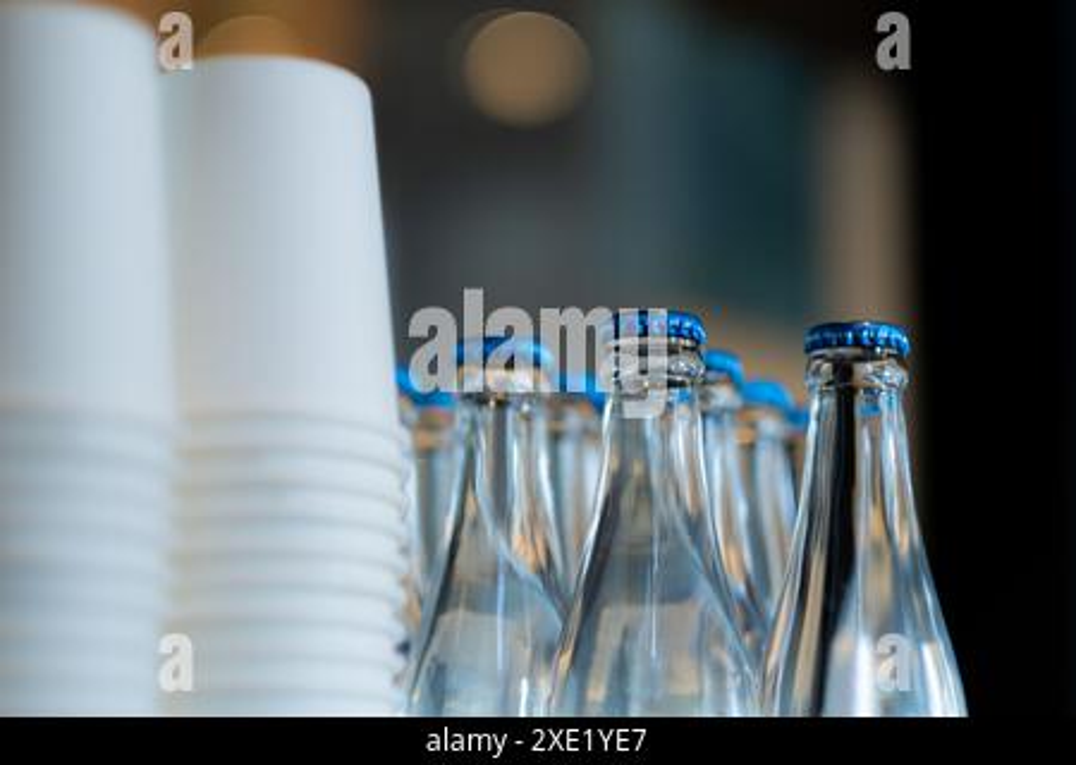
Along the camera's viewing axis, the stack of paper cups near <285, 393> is 32.9 in out.
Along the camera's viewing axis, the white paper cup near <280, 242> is 33.2 in out.
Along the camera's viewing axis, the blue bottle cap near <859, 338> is 32.9 in out.
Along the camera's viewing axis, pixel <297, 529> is 32.8 in out.
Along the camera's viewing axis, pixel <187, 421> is 32.6 in out.
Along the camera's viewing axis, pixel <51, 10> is 32.1 in out.
